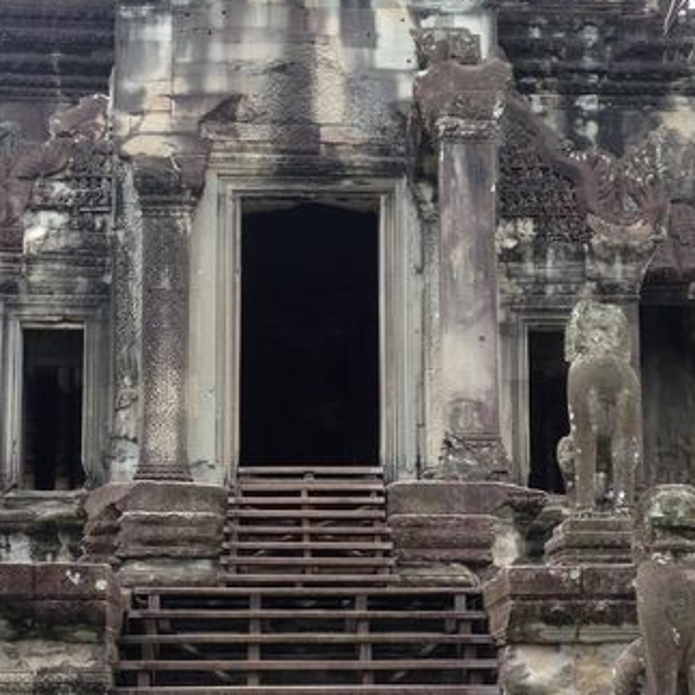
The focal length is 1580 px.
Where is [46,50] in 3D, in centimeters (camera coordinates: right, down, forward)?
(-278, -273, 1481)

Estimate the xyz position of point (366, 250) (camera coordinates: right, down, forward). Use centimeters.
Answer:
(21, -105, 1731)

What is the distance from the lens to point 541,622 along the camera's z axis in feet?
25.2

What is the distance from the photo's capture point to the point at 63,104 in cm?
1475

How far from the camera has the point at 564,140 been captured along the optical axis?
14.0 meters

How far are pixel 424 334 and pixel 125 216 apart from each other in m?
2.47

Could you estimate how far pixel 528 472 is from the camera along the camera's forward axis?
13.3 meters

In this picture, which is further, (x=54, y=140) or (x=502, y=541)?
(x=54, y=140)

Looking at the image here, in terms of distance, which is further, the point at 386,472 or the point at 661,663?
the point at 386,472

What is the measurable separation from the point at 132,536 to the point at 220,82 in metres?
3.90

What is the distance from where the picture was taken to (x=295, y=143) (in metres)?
12.0

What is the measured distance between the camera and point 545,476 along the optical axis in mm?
14102

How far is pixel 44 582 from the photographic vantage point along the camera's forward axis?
7.62m

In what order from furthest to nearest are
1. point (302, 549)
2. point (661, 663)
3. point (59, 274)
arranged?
point (59, 274) > point (302, 549) > point (661, 663)

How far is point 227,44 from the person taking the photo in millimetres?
12110

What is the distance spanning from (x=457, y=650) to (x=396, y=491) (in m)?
1.90

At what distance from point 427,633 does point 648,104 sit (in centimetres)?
770

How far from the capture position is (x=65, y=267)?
12825mm

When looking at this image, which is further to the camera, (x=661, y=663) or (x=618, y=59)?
(x=618, y=59)

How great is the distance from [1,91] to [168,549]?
257 inches

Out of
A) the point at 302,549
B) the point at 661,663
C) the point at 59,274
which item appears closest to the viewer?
the point at 661,663

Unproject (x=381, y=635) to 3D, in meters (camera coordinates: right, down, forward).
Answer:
(0.18, 1.52, 8.22)

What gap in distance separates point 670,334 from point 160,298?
217 inches
